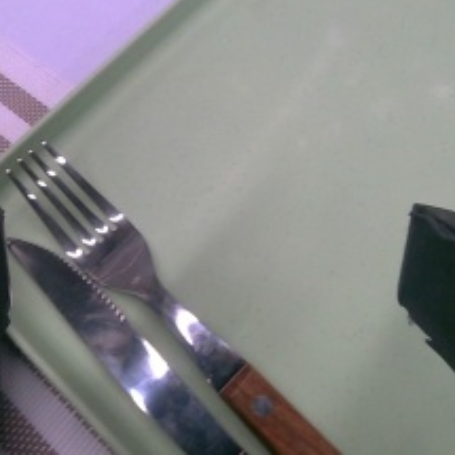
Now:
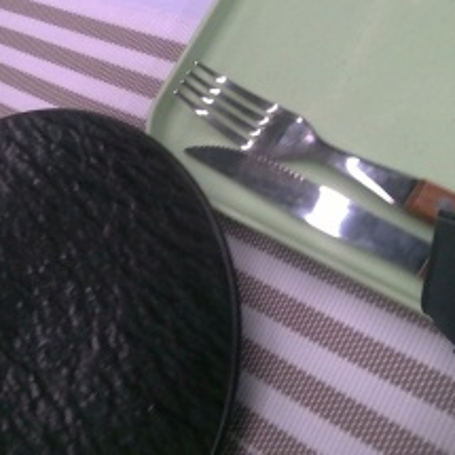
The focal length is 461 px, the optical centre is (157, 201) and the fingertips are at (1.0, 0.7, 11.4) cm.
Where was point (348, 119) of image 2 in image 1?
[194, 258]
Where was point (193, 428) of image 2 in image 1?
out of view
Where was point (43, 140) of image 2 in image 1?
out of view
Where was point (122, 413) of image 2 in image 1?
out of view
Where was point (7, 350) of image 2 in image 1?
out of view
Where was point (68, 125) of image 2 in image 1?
out of view
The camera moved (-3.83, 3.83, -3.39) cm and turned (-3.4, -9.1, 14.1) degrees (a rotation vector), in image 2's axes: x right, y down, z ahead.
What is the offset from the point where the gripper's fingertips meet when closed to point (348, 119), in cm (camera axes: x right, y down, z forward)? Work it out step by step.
Same point in image 1: (194, 258)
Lens distortion: small
Without the rotation = (194, 258) rotated by (3.4, 9.1, -14.1) degrees = (278, 212)
Parallax in y = 212 - 119 = 93 px
Pixels from centre = 212 - 201 = 11 px
Depth = (focal length * move down - pixels from centre * move ahead) / parallax = (461 * 3.83 - 11 * (-3.39)) / 93 = (1765.63 - (-37.29)) / 93 = 1802.92 / 93 = 19.4 cm
Right of the camera = (x - centre x) * depth / focal length = (348 - 157) * 19.4 / 461 = 8.0 cm
Down from the camera = (y - centre y) * depth / focal length = (119 - 201) * 19.4 / 461 = -3.5 cm
From the fingertips = (right, down, depth) - fingertips = (8.0, -3.5, 19.4) - (1.0, 0.7, 11.4) = (7.0, -4.2, 8.0) cm
Would closing now pinch that exact spot? no
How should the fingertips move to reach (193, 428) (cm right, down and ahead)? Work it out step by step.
Same point in image 1: out of view, so can't triangulate
Estimated depth ≈ 16.3 cm
Right of the camera = (x - centre x) * depth / focal length = (193 - 157) * 16.3 / 461 = 1.3 cm
Down from the camera = (y - centre y) * depth / focal length = (428 - 201) * 16.3 / 461 = 8.0 cm
From the fingertips = (right, down, depth) - fingertips = (1.3, 8.0, 16.3) - (1.0, 0.7, 11.4) = (0.3, 7.3, 4.9) cm
Would closing now pinch that exact spot? no
